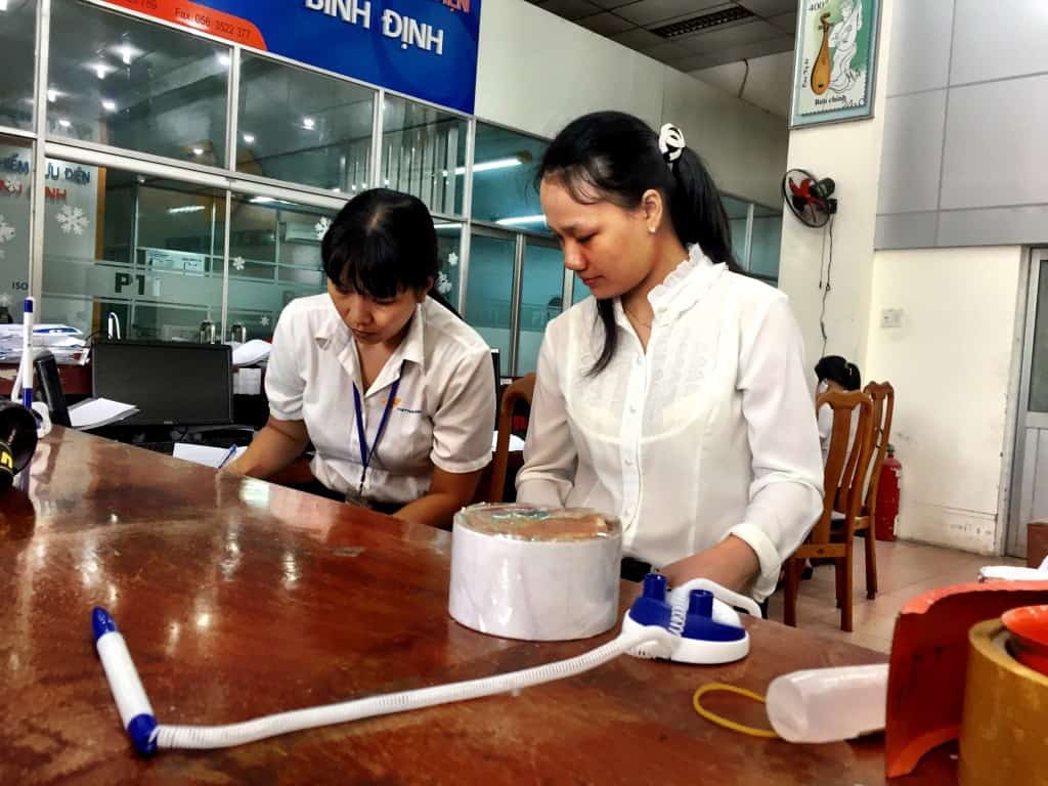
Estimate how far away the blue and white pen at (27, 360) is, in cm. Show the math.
Edge pixels: (28, 297), (25, 407)
Physical size across the view ≈ 20.9 cm
Apparent size = √((28 - 25)² + (407 - 297)²) = 110 px
Focal length ≈ 850 px
Distance = focal length × physical size / apparent size = 850 × 20.9 / 110 = 161.5 cm
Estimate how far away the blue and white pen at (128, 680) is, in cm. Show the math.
Edge pixels: (96, 607), (151, 755)
Physical size across the view ≈ 9.3 cm
Apparent size = √((151 - 96)² + (755 - 607)²) = 158 px
Distance = focal length × physical size / apparent size = 850 × 9.3 / 158 = 50.0 cm
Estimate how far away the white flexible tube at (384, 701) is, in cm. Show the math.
Edge pixels: (156, 744), (678, 639)
Physical size across the view ≈ 31.2 cm
Apparent size = √((678 - 156)² + (744 - 639)²) = 532 px
Distance = focal length × physical size / apparent size = 850 × 31.2 / 532 = 49.8 cm
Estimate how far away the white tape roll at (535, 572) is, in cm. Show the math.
Edge pixels: (449, 573), (620, 573)
Physical size across the view ≈ 12.6 cm
Apparent size = 620 - 449 = 171 px
Distance = focal length × physical size / apparent size = 850 × 12.6 / 171 = 62.6 cm
